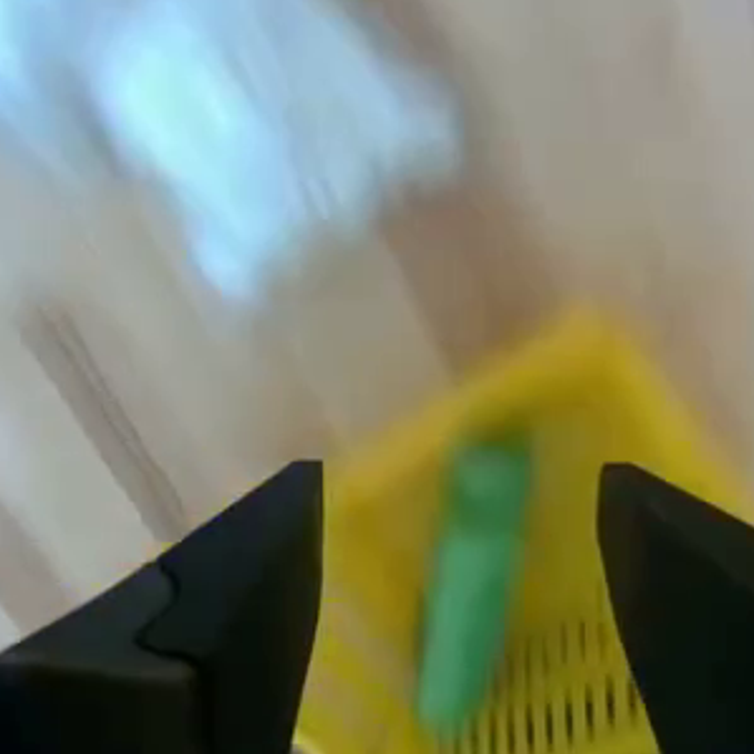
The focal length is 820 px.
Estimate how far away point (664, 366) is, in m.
0.236
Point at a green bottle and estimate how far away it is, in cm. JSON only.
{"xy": [493, 467], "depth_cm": 23.9}
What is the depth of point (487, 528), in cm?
23.3
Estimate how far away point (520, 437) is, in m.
0.249
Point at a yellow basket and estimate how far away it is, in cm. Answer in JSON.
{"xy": [553, 740], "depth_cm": 24.6}
